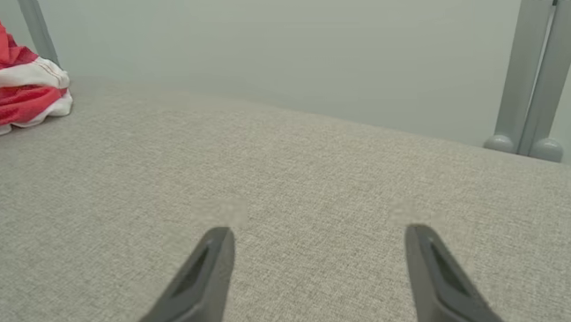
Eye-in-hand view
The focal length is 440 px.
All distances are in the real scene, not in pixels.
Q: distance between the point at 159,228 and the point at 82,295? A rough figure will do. about 2 in
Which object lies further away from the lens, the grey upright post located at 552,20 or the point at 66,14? the point at 66,14
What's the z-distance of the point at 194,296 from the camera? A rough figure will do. about 3 in
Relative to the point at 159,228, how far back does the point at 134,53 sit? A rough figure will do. about 22 in
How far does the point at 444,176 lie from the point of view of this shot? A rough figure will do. about 10 in
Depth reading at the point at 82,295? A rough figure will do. about 8 in
